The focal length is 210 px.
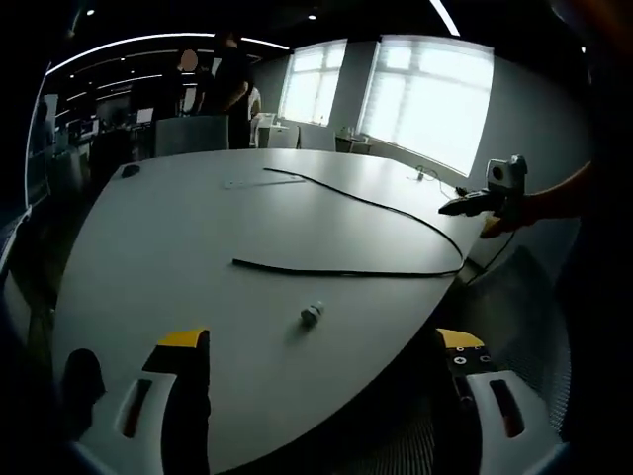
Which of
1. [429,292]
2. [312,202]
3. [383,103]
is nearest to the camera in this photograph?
[429,292]

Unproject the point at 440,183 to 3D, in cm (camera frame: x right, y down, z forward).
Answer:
(105.9, -49.6, 158.4)

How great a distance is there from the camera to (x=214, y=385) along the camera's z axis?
5.95 inches

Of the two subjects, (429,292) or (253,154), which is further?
(253,154)

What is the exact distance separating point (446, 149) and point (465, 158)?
25.7cm

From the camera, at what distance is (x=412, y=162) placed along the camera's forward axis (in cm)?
229.4

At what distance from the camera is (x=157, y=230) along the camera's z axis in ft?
1.07

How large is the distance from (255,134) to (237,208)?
3.32 m

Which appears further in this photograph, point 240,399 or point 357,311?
point 357,311

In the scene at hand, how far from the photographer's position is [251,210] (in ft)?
1.54

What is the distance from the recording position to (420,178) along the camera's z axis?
4.714 ft

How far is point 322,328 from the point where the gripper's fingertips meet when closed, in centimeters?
14.2

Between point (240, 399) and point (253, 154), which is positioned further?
point (253, 154)

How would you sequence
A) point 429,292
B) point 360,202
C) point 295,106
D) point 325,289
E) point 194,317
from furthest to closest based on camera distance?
1. point 295,106
2. point 360,202
3. point 429,292
4. point 325,289
5. point 194,317

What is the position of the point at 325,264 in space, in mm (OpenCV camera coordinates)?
(9, 43, 356)

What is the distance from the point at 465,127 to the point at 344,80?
6.816ft

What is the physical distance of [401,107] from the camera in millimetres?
2206

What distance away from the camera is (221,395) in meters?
0.14

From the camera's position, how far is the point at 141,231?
31.1 cm

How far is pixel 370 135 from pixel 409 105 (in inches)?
30.50

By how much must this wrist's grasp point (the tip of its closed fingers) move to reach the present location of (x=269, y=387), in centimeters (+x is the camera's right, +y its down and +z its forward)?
(-5.5, 9.0, 5.2)

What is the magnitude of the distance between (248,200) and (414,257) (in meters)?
0.43

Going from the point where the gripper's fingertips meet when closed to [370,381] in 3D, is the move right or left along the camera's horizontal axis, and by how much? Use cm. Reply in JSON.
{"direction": "right", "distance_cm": 5.2}

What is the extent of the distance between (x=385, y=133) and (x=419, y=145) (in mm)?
566

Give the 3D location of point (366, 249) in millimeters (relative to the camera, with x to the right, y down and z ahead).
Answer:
(94, 21, 424)

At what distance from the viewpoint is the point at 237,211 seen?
45.1 centimetres

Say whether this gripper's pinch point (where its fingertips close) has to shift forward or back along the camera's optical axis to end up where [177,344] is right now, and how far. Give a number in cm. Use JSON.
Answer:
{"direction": "back", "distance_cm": 4.2}
